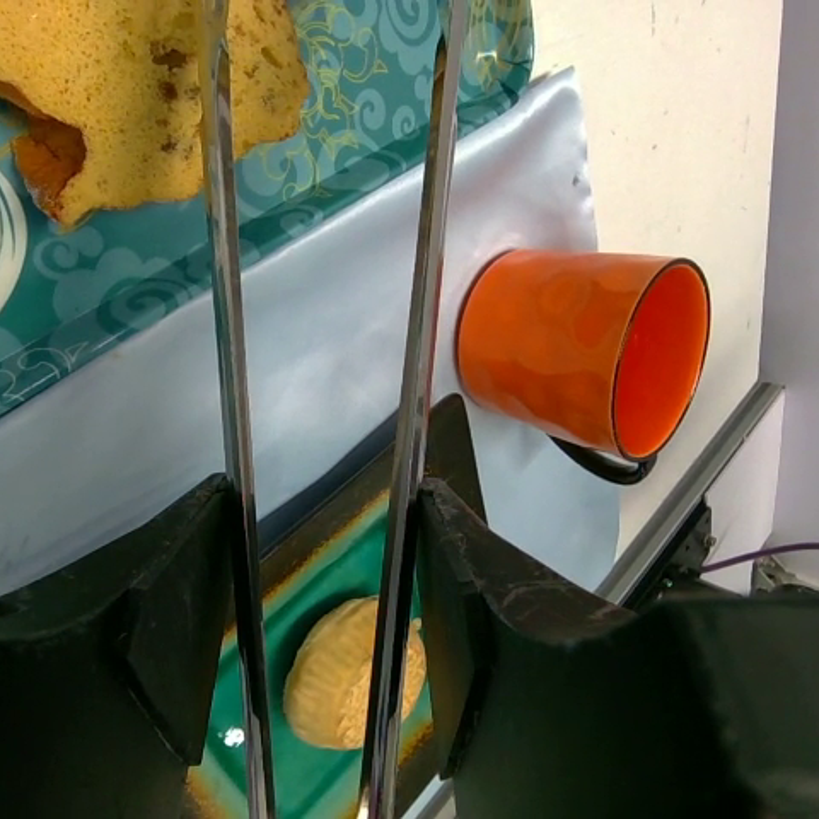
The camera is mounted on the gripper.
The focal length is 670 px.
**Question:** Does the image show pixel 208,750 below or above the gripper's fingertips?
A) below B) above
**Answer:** A) below

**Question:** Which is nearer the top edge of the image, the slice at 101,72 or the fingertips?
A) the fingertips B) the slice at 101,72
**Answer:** B) the slice at 101,72

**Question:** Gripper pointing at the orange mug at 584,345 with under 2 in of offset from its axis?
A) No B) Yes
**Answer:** A) No

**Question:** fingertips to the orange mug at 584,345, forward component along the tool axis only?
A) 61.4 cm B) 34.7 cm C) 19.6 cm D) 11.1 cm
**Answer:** D) 11.1 cm

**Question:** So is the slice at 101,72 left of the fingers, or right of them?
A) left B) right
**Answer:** A) left

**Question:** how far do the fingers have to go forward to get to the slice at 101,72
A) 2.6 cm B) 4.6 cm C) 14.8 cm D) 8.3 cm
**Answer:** D) 8.3 cm

